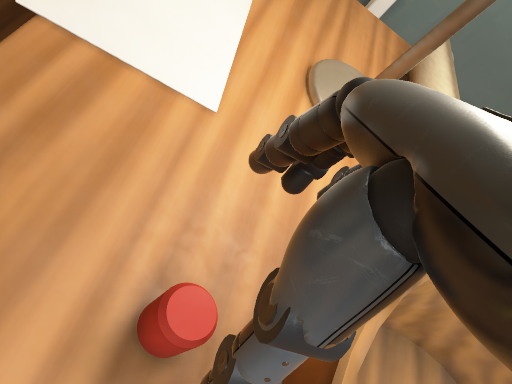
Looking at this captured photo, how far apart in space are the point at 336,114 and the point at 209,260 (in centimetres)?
23.9

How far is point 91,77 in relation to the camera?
0.37 meters

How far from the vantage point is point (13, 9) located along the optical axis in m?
0.56

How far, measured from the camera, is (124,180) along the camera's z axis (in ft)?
1.11

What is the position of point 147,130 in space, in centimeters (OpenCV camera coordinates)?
(-10.8, -6.1, 37.8)

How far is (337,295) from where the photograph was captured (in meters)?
0.09

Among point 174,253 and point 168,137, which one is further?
point 168,137

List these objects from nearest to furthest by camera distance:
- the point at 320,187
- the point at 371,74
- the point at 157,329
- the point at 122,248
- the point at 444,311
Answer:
the point at 157,329
the point at 122,248
the point at 444,311
the point at 320,187
the point at 371,74

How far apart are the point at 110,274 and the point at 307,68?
438 mm

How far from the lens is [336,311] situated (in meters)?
0.09

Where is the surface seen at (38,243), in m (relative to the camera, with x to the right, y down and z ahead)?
(-0.160, 0.038, 0.280)

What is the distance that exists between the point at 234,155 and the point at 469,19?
322 mm

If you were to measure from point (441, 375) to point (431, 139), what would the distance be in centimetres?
42.6

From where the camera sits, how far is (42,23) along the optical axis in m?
0.37

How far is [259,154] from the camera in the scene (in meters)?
0.20

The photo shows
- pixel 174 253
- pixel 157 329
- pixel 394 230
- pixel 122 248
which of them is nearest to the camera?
pixel 394 230

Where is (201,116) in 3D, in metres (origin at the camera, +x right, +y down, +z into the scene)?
(-0.061, -0.084, 0.426)

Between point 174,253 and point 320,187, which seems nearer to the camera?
point 174,253

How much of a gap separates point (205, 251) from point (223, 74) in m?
0.24

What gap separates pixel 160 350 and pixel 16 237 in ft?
0.43

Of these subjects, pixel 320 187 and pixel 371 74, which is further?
pixel 371 74

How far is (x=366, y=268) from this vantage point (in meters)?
0.09

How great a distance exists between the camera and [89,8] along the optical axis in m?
0.41
